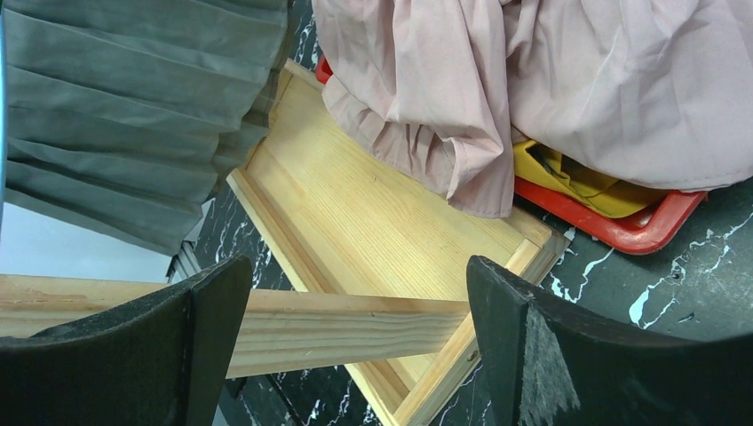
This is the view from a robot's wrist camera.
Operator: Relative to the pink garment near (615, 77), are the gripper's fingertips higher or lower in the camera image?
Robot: The gripper's fingertips are lower in the camera image.
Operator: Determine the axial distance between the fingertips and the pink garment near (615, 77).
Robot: Close to 9.5 centimeters.
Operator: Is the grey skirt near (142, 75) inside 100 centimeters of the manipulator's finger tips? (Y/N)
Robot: Y
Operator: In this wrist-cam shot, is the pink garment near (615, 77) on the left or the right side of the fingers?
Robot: Right for the pink garment near (615, 77).
